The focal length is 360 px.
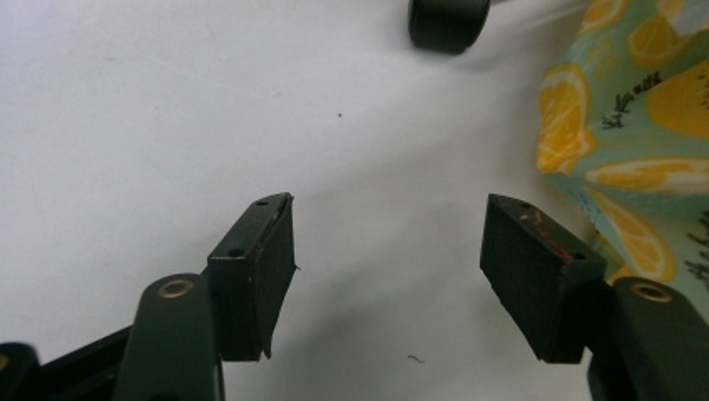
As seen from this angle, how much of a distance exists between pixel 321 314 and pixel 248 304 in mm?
58

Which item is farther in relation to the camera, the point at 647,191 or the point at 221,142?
the point at 221,142

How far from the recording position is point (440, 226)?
13.9 centimetres

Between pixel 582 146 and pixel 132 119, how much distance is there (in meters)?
0.174

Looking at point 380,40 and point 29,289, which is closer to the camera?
point 29,289

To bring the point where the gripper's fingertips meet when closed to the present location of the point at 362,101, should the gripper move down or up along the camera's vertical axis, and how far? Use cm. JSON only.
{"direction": "up", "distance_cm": 5.2}

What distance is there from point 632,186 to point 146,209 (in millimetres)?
162

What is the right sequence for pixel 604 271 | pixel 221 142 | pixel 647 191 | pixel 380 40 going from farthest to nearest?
pixel 380 40
pixel 221 142
pixel 647 191
pixel 604 271

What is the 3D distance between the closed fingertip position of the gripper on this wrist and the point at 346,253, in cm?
2.7

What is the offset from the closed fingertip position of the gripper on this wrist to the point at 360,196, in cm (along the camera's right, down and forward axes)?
(-0.7, -0.9, 2.9)

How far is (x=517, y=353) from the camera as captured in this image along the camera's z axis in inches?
4.77

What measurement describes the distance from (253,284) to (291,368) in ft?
0.201

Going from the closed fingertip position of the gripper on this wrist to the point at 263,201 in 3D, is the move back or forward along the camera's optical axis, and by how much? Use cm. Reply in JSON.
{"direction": "back", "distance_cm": 1.8}

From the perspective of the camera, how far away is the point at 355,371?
0.387 feet

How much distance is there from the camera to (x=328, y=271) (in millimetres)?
131

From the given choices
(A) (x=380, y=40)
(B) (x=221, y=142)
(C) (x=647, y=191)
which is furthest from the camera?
(A) (x=380, y=40)

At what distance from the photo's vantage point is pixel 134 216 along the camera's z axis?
0.453 feet

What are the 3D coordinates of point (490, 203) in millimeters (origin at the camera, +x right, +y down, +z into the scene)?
(36, 1, 97)

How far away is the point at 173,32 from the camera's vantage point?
0.177 metres

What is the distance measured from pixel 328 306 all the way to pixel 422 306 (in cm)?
3.3

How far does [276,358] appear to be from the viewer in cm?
11.9

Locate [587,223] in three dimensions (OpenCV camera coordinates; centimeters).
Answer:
(9.1, 0.9, 14.1)

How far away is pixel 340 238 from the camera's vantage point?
0.136 metres

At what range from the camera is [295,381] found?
0.117 meters

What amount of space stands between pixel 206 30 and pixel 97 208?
98 millimetres

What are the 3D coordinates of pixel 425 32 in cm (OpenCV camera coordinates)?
(3.1, -7.5, 16.0)

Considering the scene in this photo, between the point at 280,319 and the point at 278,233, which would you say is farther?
the point at 280,319
